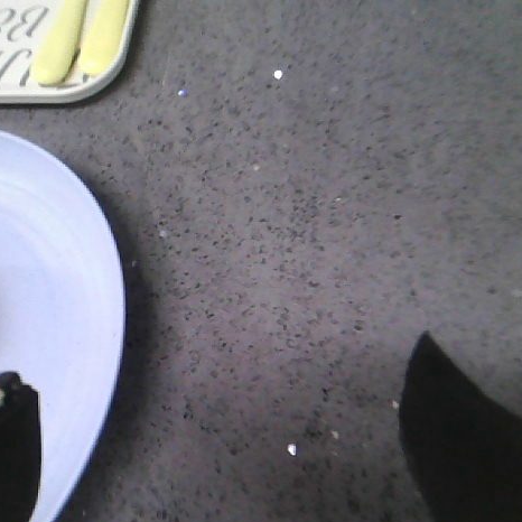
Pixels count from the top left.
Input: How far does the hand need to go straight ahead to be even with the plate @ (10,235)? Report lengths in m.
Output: 0.154 m more.
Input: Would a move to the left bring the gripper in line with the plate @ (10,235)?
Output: yes
